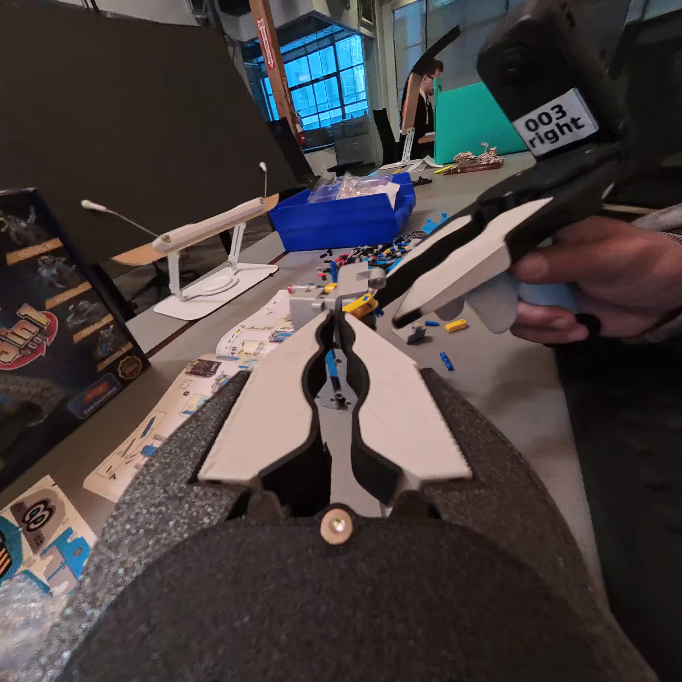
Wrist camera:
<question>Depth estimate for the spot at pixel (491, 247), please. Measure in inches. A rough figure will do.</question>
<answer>6 inches or so.</answer>
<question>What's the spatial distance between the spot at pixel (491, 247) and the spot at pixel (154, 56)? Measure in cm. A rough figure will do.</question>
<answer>roughly 61 centimeters</answer>
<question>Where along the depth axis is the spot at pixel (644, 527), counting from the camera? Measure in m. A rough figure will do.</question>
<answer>I'd say 0.14 meters.</answer>
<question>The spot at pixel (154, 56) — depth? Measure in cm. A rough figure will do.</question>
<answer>It's roughly 44 centimeters from the lens.</answer>
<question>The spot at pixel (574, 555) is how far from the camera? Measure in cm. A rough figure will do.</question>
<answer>Somewhere near 5 centimeters.</answer>
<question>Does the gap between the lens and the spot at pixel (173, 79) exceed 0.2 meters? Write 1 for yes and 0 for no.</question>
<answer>1</answer>
